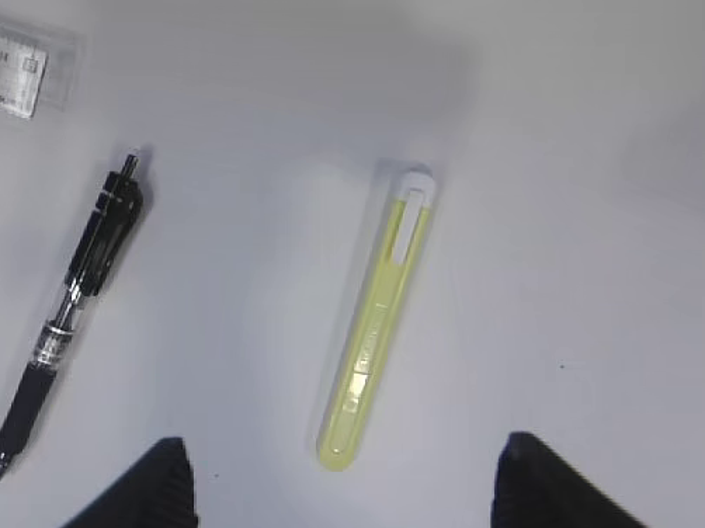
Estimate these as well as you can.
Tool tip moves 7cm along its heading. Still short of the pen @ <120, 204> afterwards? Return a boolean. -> true
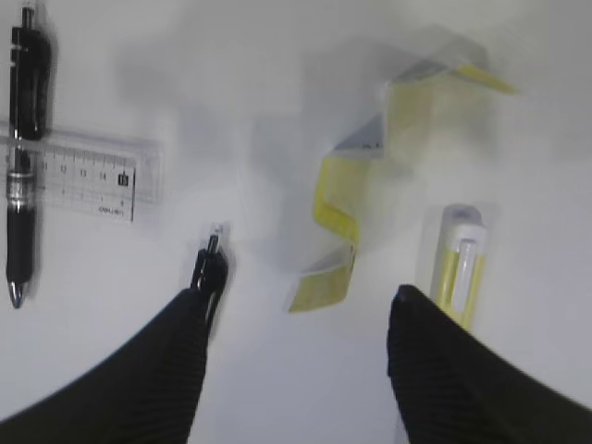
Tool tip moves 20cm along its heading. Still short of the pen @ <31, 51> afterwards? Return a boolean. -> false
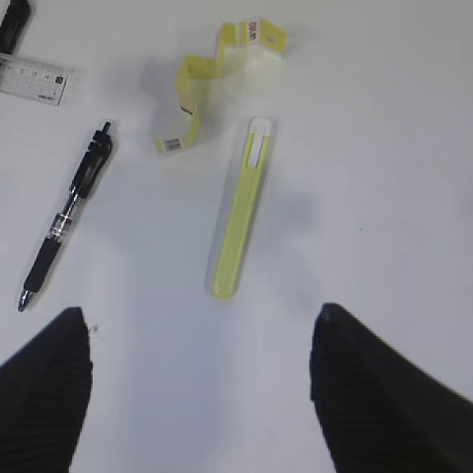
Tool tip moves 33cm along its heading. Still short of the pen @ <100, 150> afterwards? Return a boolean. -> false
